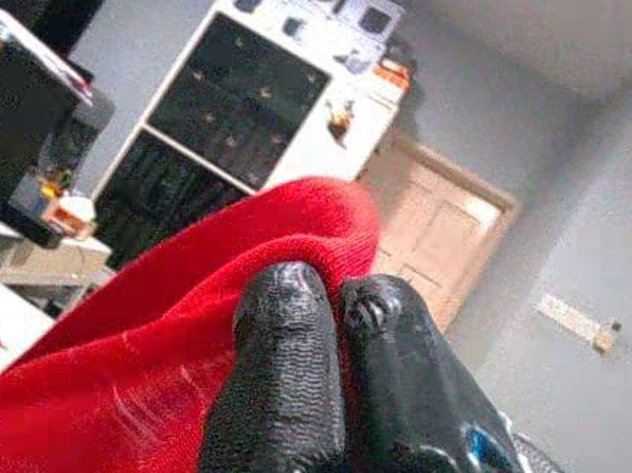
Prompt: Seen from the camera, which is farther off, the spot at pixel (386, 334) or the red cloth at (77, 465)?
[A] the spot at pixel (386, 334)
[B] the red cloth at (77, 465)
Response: B

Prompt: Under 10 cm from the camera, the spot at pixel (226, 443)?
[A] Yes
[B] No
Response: A

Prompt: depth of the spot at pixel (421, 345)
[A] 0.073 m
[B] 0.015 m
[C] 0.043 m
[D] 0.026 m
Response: A

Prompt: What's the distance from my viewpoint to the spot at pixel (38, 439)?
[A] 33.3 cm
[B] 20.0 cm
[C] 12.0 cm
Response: C

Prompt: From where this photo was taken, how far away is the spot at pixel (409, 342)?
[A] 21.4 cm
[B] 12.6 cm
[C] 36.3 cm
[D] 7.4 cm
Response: D

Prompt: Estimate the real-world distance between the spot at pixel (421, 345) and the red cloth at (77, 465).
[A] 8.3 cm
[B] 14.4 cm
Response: A

